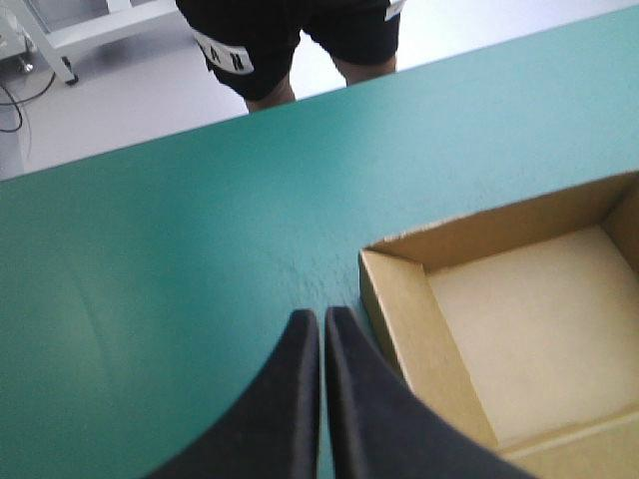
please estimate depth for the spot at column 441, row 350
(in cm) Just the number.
43.9
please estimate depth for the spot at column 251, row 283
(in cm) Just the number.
53.0
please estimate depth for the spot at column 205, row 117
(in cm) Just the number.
158.7
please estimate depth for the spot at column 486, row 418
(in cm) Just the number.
44.4
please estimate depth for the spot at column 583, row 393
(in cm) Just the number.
44.9
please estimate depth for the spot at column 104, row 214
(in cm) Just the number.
59.1
